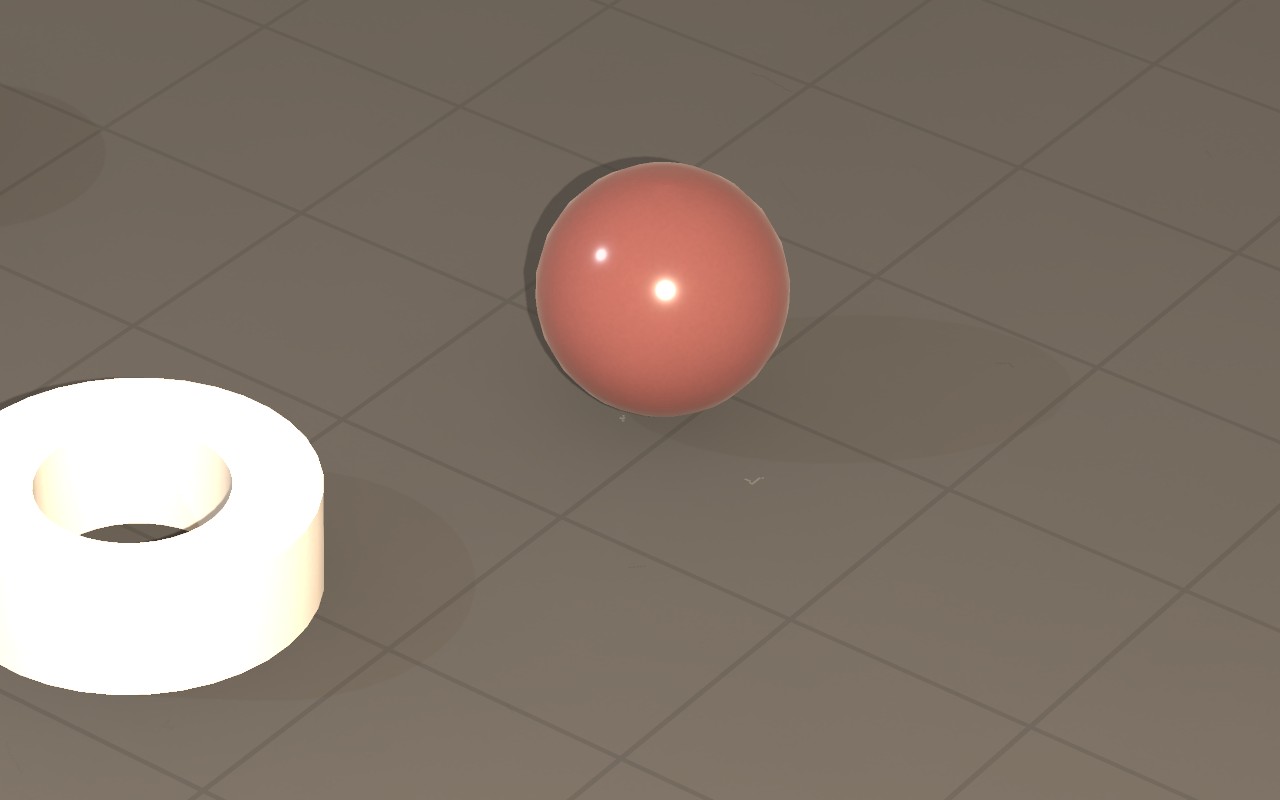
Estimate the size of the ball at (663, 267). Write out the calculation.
Actual size ~ 4.2 cm
Edges: (663, 162), (663, 416)
Size in the image = 416 - 162 = 254 px
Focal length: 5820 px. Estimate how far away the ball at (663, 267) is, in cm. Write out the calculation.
Depth = focal length * actual size / size in the image = 5820 * 4.2 / 254 = 96.2 cm
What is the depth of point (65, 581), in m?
0.91
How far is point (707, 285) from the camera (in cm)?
95.9
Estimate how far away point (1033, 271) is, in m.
1.03
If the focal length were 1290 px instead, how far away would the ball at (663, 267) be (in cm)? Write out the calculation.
Depth = focal length * actual size / size in the image = 1290 * 4.2 / 254 = 21.3 cm
